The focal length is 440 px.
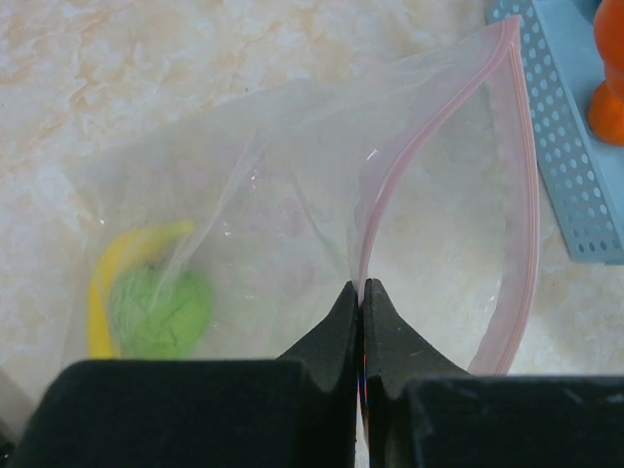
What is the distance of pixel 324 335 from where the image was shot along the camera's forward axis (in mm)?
96

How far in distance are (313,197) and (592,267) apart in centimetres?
28.1

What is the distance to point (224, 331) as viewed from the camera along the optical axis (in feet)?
1.242

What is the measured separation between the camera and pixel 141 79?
40.2cm

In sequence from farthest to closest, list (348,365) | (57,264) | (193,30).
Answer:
(193,30) > (57,264) > (348,365)

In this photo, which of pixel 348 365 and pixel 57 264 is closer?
pixel 348 365

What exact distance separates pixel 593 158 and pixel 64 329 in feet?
1.478

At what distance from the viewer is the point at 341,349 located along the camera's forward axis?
8.8 cm

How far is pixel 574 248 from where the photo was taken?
0.386 meters

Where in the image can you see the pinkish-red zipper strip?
[532,194]

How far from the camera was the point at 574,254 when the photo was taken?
390 millimetres

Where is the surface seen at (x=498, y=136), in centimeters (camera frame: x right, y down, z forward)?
(18.3, -9.6, 41.1)

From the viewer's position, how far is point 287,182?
396 mm

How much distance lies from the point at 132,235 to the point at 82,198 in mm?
51

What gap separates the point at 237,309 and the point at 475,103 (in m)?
0.296

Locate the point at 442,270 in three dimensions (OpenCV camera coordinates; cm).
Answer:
(12.1, 3.4, 39.4)

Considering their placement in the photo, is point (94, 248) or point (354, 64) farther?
point (354, 64)

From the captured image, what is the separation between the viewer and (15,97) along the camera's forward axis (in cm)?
39.5

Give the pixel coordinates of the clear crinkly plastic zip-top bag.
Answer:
(262, 184)
